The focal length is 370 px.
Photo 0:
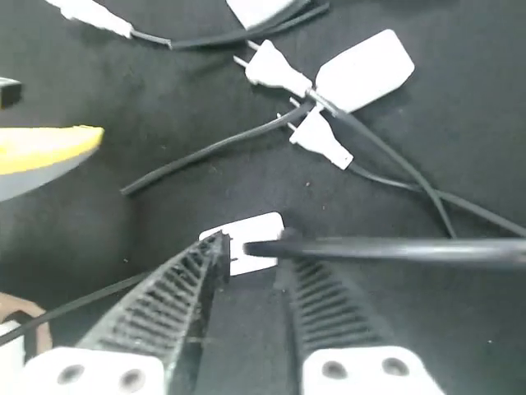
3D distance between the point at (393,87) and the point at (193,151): 13 centimetres.
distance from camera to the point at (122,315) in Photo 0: 9 centimetres.
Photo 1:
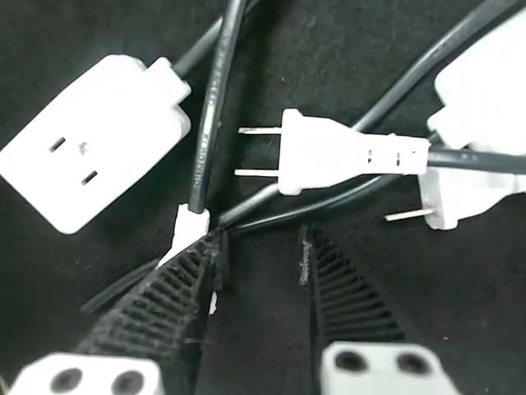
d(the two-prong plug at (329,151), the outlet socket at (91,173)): 7 centimetres.
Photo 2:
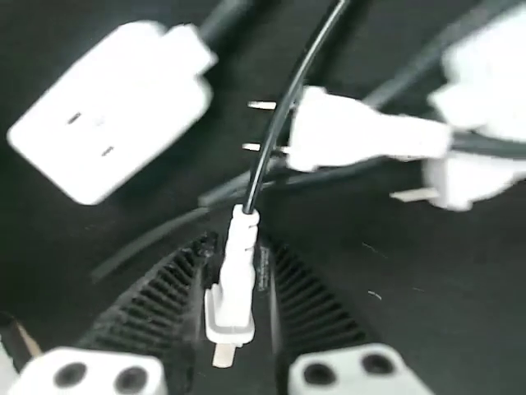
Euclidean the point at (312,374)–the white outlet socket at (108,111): 8 centimetres.
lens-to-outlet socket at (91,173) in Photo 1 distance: 11 centimetres.
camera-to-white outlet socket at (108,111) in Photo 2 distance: 10 centimetres.
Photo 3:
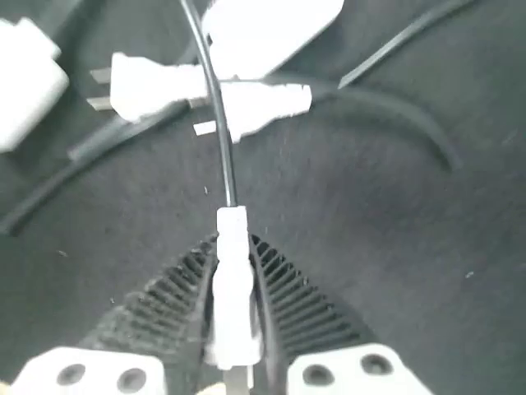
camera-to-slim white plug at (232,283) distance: 11 centimetres.
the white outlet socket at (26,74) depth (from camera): 16 centimetres.
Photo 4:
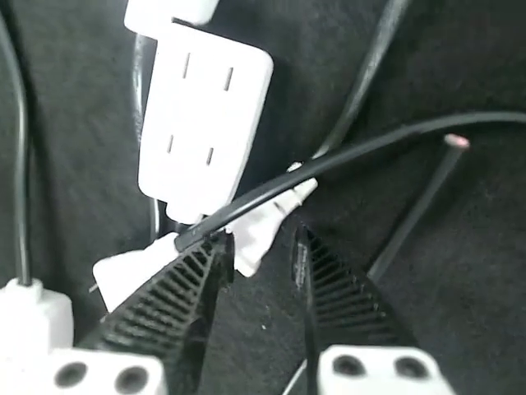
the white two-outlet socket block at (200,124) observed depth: 10 centimetres.
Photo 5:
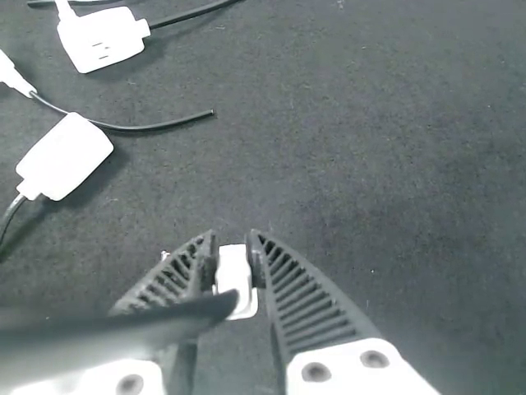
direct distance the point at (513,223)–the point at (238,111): 17 centimetres.
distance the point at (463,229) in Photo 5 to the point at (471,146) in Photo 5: 5 centimetres.
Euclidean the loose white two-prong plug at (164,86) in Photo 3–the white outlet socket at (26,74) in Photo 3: 6 centimetres.
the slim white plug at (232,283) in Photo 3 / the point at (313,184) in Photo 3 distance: 8 centimetres.
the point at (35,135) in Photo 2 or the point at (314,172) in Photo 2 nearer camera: The point at (35,135) in Photo 2.
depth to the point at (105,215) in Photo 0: 24 centimetres.
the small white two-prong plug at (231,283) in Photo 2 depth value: 12 centimetres.
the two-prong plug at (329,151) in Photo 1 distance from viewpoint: 10 centimetres.
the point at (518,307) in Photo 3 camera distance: 19 centimetres.
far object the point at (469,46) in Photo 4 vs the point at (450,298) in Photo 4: The point at (450,298) in Photo 4.
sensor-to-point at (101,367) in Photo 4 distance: 7 centimetres.
